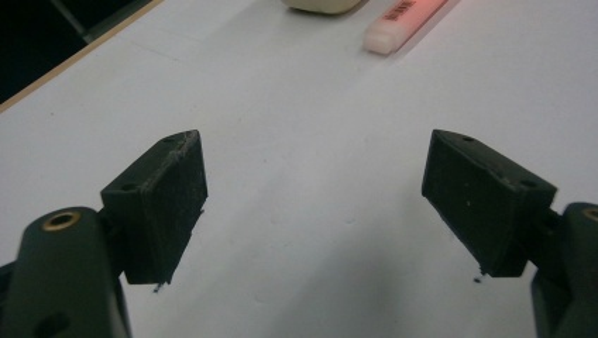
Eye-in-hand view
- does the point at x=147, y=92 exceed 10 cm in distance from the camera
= yep
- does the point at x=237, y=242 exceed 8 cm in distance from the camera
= yep
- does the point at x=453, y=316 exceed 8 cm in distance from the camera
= yep
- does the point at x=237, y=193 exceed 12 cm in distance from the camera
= yep
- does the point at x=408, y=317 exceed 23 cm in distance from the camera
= nope
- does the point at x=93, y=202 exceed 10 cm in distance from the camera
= yep
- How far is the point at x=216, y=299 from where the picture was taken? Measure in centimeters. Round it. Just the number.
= 13
